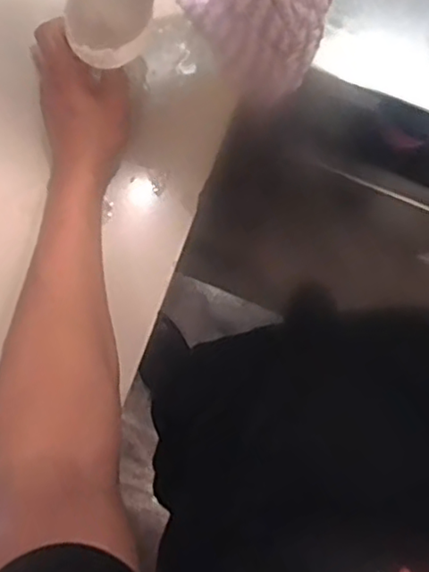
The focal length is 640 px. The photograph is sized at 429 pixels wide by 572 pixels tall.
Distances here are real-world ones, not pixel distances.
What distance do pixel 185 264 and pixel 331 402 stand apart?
1.280ft

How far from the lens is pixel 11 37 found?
55.7 centimetres

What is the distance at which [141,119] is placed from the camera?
21.44 inches

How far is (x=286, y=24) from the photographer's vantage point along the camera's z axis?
1.765 feet

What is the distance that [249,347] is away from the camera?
1316 millimetres

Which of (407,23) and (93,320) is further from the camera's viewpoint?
(407,23)

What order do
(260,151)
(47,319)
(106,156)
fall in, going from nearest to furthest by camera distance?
(47,319), (106,156), (260,151)

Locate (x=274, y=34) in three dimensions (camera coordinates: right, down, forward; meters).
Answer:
(0.053, -0.219, 0.536)

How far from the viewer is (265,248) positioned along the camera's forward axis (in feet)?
4.263

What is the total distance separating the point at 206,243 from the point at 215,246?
21 millimetres

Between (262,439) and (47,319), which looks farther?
(262,439)

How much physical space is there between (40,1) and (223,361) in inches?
33.83

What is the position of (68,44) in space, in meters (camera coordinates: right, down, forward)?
(-0.110, -0.182, 0.452)

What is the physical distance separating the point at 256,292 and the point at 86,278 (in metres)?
0.901

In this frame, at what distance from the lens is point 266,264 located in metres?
1.309

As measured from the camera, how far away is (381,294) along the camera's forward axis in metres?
1.315

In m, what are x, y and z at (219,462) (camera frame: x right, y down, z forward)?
(0.003, 0.313, 1.245)

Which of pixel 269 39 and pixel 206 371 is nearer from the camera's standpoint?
pixel 269 39

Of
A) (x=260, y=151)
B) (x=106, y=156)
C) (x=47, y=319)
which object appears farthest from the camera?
(x=260, y=151)

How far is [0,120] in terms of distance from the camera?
540 millimetres

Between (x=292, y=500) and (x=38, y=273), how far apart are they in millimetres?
981

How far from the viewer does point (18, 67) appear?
0.554 meters

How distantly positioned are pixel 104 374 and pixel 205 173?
0.218 meters
